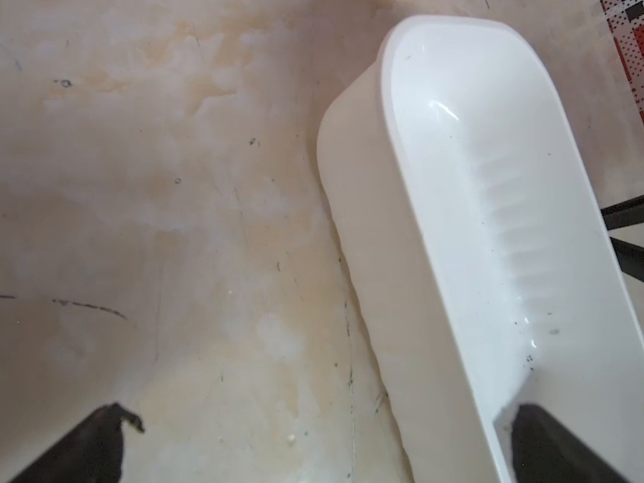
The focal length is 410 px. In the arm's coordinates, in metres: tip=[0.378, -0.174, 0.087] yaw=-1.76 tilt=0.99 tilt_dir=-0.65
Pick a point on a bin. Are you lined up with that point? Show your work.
Bin: at (482, 216)
Going straight down, the gripper lands at: (197, 405)
Gap right in the image ≈ 0.190 m
Gap up in the image ≈ 0.103 m
Image right, in the arm's axes = (cos(yaw), sin(yaw)) = (cos(-1.76), sin(-1.76)) = (-0.188, -0.982)
Image up, in the arm's axes = (-sin(yaw), cos(yaw)) = (0.982, -0.188)
Move = gap right × image right + gap up × image up = 0.190 × (-0.188, -0.982) + 0.103 × (0.982, -0.188) = (0.065, -0.206) m
Target = tip + move = (0.378, -0.174) + (0.065, -0.206) = (0.443, -0.380) m
Distance to move = √(0.065² + (-0.206)²) = 0.216 m
Lined up (within 0.02 m)? 0.216 ≥ 0.02, so no
